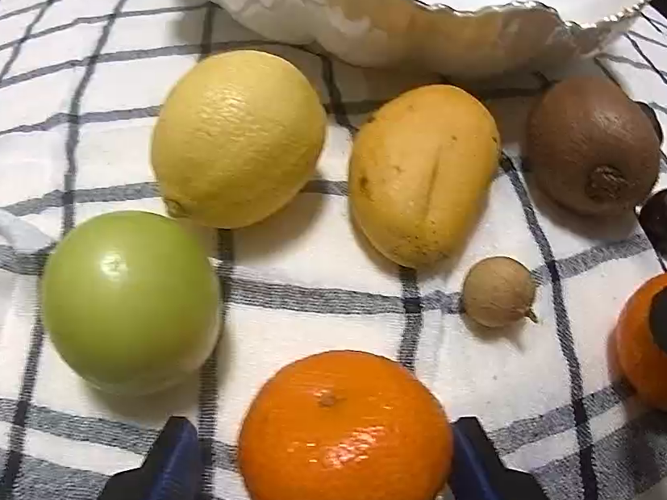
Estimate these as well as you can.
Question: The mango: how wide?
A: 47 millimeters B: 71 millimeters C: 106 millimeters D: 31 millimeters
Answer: A

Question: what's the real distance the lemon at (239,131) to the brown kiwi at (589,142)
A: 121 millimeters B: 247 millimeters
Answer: A

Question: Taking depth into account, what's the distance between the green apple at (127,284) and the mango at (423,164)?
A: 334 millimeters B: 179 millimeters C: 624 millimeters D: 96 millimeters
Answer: D

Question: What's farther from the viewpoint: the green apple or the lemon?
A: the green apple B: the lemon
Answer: B

